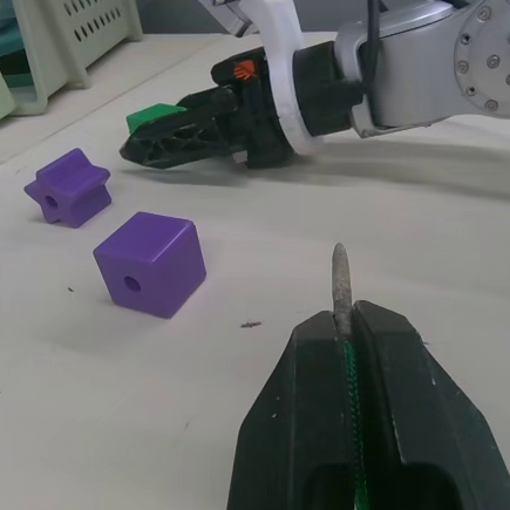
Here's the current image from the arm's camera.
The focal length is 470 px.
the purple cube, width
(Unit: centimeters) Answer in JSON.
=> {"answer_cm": 4.5}
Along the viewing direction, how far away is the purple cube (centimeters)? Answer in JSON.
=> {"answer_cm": 17.1}
